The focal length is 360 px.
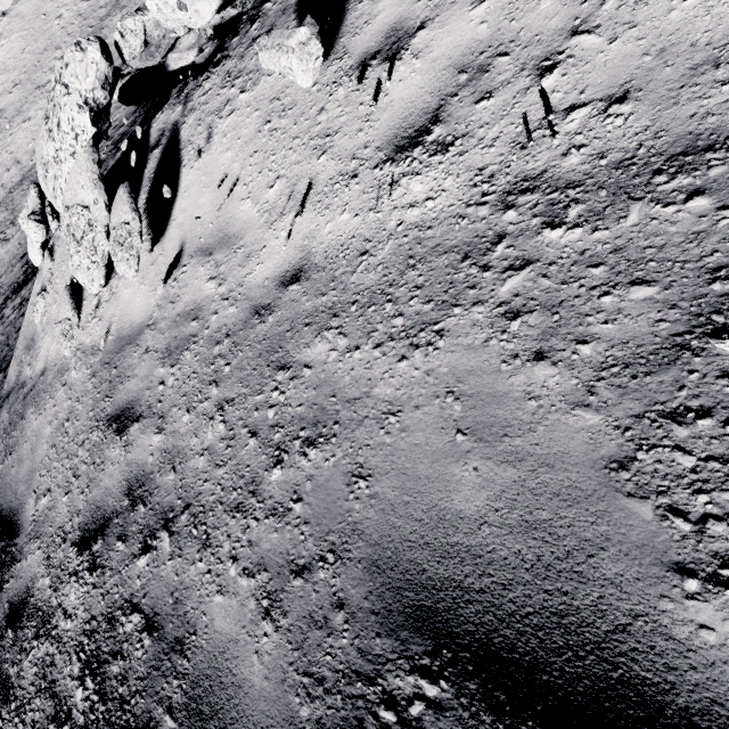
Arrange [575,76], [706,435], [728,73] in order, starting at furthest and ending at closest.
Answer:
1. [575,76]
2. [728,73]
3. [706,435]

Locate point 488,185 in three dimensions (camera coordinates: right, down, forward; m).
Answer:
(0.75, -1.09, 2.22)

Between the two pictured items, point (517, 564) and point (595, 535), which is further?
point (517, 564)

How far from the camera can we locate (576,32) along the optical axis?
7.01 feet

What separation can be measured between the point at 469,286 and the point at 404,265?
1.66ft

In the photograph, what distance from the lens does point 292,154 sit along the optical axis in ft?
11.2

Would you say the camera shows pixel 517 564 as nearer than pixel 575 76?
Yes

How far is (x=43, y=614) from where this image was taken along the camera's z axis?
122 inches

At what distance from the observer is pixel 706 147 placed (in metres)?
1.65

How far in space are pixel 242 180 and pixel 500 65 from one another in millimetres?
2576

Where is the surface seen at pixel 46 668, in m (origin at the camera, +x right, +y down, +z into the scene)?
(-2.44, 2.32, 2.79)

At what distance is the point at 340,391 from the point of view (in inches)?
88.4

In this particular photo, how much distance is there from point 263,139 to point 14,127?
63.4 meters

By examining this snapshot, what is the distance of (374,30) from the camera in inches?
125

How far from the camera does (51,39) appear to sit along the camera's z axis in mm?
44719

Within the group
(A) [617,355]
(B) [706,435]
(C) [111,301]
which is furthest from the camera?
(C) [111,301]

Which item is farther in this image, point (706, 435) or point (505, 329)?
point (505, 329)

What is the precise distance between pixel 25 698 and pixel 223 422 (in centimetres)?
265

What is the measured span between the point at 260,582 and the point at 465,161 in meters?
2.82

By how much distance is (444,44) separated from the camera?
268 centimetres

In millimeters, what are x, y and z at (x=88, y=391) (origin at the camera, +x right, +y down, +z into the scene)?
(-3301, 320, 4355)

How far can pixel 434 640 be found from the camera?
4.81ft

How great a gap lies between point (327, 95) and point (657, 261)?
3.11 metres
